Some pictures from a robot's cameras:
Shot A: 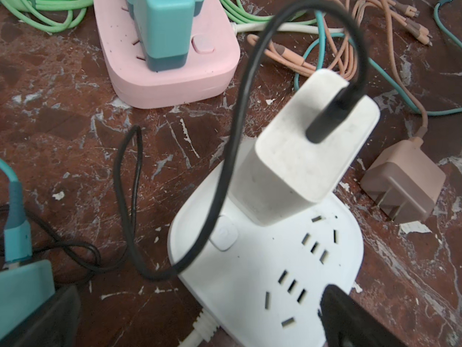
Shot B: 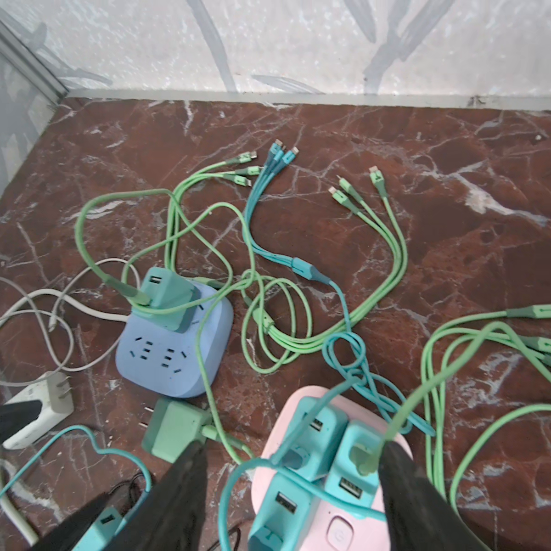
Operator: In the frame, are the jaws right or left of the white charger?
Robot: right
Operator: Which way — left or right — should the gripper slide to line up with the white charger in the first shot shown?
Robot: right
